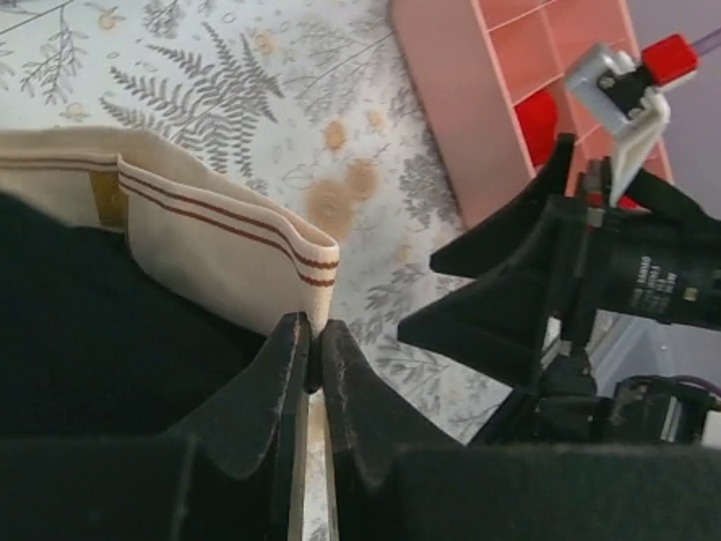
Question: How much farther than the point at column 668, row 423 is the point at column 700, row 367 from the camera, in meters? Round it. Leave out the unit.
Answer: 0.31

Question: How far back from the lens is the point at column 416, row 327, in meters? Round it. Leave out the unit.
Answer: 0.35

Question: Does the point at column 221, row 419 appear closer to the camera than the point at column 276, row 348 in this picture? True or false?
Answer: True

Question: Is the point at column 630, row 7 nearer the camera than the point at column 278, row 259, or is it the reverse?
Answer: point at column 278, row 259

